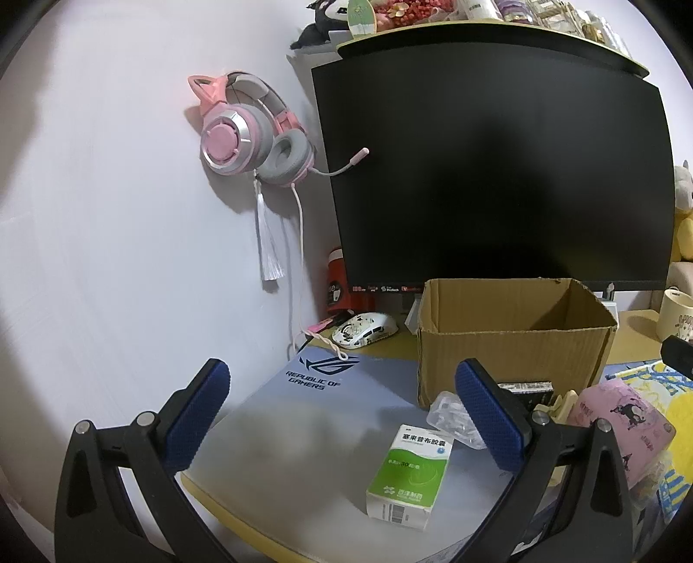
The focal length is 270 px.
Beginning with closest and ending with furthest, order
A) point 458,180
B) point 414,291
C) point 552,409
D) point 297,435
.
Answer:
point 552,409
point 297,435
point 458,180
point 414,291

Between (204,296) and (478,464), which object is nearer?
(478,464)

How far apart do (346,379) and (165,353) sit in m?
0.24

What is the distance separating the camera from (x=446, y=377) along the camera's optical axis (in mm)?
243

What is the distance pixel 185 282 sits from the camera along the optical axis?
28.8cm

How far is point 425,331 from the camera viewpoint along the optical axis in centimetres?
24.0

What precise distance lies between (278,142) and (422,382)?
406mm

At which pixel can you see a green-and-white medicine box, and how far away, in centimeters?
(410, 477), 14.6 centimeters

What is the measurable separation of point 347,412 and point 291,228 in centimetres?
34.0

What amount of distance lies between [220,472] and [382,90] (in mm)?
492

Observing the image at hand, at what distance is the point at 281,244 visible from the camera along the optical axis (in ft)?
1.51

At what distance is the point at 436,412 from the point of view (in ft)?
0.60

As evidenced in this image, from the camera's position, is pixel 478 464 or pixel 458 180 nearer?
pixel 478 464

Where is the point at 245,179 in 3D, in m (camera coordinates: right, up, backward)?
(-0.151, 0.163, -0.376)

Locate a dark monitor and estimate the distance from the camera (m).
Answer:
(497, 173), 0.281 m

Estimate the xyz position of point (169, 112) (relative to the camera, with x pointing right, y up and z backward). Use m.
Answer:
(-0.221, 0.220, -0.236)

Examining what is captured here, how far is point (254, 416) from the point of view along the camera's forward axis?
290mm

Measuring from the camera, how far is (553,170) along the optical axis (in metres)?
0.25

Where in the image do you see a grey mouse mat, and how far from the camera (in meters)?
(304, 433), 0.260 meters

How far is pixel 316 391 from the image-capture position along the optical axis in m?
0.33
